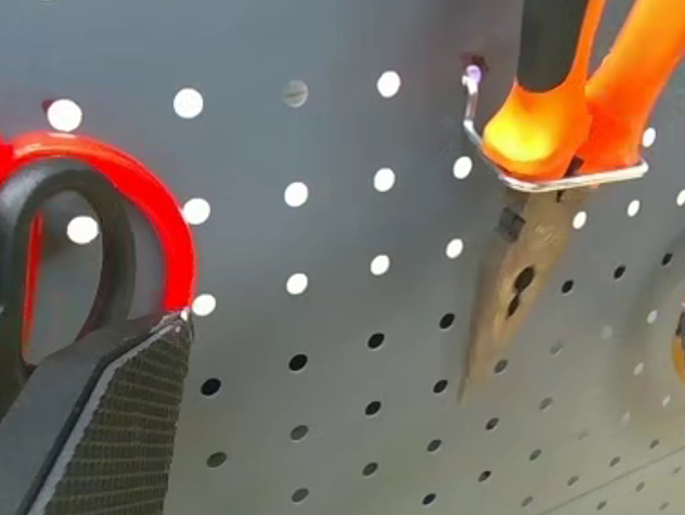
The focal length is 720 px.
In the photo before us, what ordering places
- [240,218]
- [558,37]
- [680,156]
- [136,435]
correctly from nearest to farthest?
[136,435] → [558,37] → [240,218] → [680,156]

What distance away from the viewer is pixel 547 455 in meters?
0.264

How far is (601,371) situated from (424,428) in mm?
75

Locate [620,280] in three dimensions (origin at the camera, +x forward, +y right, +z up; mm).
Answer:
(235, 92, -8)

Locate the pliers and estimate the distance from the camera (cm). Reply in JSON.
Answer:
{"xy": [565, 97], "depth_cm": 14.6}

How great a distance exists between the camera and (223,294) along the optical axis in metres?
0.171

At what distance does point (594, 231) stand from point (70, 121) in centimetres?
15.2

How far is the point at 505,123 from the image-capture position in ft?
0.508

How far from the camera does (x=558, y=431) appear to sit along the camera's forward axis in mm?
260

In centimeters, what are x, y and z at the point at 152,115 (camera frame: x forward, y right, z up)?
(14.5, -3.8, 2.8)

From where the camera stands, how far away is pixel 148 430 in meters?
0.087

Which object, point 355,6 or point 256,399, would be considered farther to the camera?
point 256,399

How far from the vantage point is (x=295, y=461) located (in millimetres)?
206

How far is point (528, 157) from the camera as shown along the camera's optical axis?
0.501 feet

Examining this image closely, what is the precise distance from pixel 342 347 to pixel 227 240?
49mm

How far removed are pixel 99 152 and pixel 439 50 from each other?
0.080m

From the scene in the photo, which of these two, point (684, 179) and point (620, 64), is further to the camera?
point (684, 179)

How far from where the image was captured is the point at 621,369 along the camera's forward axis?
0.260m
